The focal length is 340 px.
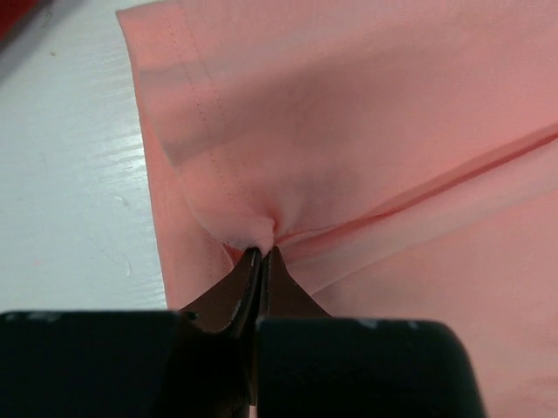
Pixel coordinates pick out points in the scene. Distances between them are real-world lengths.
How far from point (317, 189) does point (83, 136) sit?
0.104m

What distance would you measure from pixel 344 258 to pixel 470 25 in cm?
11.6

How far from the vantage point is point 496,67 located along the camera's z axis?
15.0cm

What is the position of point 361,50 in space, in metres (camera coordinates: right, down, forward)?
(0.035, -0.068, 0.144)

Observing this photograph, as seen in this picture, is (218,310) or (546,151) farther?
(546,151)

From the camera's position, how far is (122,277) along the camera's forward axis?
156 millimetres

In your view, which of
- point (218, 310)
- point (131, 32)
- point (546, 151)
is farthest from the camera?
point (546, 151)

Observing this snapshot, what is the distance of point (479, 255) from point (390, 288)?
4.8 cm

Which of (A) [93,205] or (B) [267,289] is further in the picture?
(A) [93,205]

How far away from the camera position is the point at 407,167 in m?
0.159

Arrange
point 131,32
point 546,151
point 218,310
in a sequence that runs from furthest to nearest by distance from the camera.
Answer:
point 546,151
point 131,32
point 218,310

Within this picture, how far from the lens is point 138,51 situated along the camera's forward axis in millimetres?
138

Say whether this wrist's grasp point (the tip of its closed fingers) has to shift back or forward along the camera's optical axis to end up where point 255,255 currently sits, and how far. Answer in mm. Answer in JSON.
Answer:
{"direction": "back", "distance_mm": 23}

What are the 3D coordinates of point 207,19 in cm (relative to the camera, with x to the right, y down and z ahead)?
(-2.9, -7.8, 13.8)

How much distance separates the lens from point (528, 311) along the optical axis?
17.2cm

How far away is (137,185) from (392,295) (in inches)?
5.24

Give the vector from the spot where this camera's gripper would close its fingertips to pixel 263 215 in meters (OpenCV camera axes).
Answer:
(-0.001, -0.016, 0.011)

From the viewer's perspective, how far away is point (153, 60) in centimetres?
14.0

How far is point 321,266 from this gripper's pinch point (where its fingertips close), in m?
0.033

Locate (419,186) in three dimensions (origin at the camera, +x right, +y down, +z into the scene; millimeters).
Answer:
(67, -12, 161)

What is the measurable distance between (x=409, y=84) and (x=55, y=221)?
169mm

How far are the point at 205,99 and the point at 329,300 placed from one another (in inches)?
4.39

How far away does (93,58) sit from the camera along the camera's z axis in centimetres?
13.7

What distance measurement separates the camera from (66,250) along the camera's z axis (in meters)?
0.152

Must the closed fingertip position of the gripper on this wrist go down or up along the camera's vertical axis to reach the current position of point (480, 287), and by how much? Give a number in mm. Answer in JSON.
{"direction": "down", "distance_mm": 21}

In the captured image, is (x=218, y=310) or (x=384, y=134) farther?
(x=384, y=134)

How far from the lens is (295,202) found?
0.159 m
